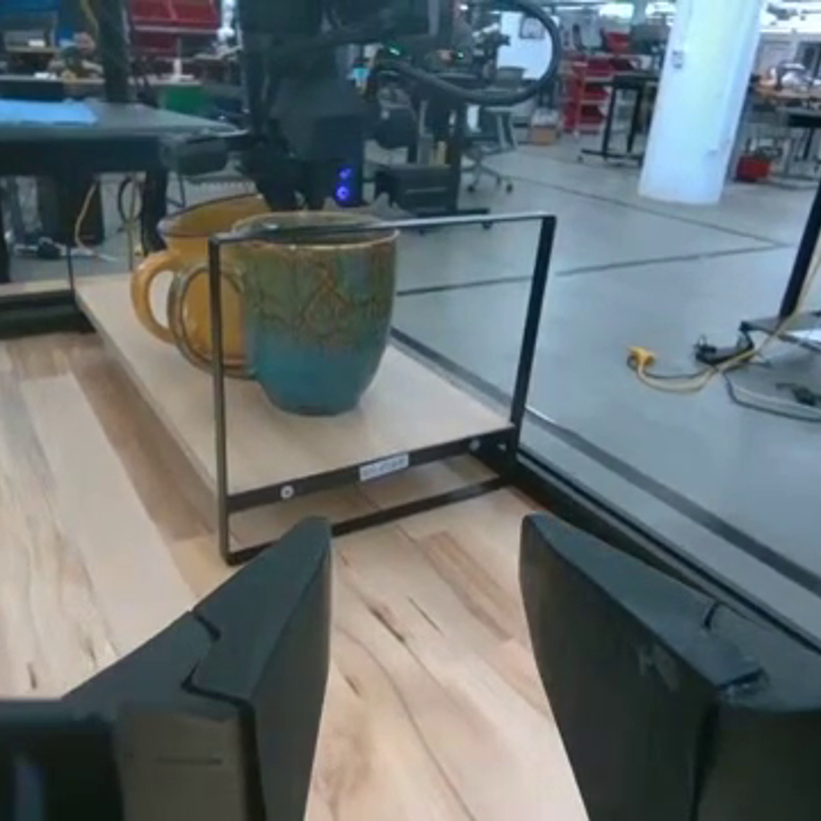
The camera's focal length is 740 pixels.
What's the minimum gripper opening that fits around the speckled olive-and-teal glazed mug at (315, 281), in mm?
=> 89 mm
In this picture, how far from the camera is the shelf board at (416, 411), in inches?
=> 19.6 in
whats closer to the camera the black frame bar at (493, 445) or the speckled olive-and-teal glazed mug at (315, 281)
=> The speckled olive-and-teal glazed mug
